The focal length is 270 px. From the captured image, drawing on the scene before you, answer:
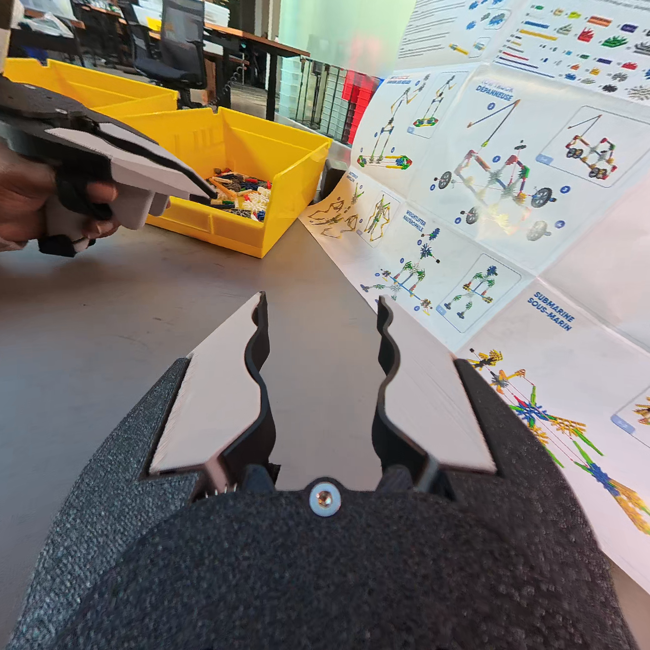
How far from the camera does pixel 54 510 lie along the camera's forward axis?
0.140m

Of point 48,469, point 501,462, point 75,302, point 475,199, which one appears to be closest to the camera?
point 501,462

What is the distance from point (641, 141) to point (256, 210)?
0.415 m

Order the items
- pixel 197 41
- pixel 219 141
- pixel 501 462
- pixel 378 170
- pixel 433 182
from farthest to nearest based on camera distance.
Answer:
pixel 197 41 → pixel 219 141 → pixel 378 170 → pixel 433 182 → pixel 501 462

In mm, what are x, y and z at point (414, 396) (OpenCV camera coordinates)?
(26, 21, 78)

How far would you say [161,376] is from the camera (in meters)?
0.205

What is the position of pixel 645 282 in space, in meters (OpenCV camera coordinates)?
(0.252, -0.034, 0.214)

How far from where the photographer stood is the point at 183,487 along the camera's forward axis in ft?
0.187

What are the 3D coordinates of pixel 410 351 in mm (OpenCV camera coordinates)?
(30, 9, 95)

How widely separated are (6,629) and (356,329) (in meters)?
0.268

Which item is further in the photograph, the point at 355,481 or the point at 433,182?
the point at 433,182

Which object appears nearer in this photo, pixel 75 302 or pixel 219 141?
pixel 75 302

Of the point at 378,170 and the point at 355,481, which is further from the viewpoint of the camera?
the point at 378,170

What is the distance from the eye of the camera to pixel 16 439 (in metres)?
0.159

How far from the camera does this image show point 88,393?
18.5cm

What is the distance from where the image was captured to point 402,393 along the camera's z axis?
0.079 metres

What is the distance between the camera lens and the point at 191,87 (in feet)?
9.239

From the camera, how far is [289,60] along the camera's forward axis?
15.286 ft

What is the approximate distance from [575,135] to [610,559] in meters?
0.316

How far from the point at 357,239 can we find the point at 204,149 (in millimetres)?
308

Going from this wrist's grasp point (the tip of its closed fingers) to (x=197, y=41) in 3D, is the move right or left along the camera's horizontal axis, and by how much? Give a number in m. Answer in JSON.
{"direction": "left", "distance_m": 1.210}

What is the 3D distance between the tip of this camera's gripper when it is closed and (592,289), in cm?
24.0

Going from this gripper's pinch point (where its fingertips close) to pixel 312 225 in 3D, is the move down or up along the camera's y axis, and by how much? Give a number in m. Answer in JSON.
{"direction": "up", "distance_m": 0.149}

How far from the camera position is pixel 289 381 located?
0.226 metres

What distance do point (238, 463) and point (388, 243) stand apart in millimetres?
362

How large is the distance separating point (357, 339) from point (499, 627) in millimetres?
241

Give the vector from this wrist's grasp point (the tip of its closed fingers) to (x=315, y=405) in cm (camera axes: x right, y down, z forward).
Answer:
(-0.8, 7.8, 6.1)
